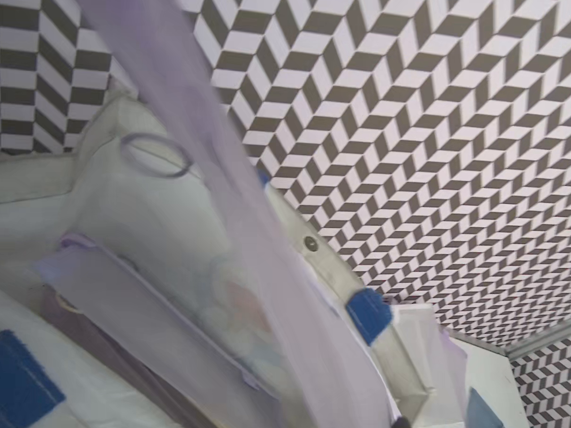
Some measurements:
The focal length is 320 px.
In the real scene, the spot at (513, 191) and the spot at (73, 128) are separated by 573mm, point to point.
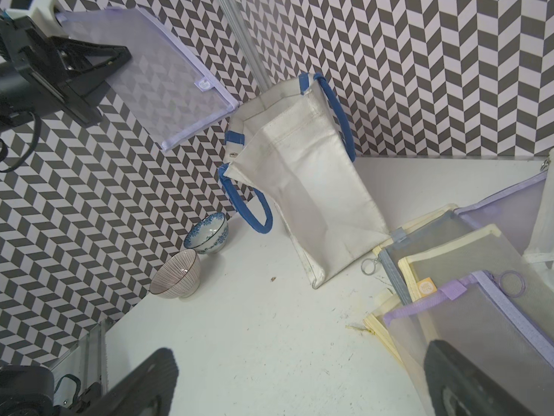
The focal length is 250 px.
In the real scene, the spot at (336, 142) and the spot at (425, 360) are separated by 270mm, point to point.
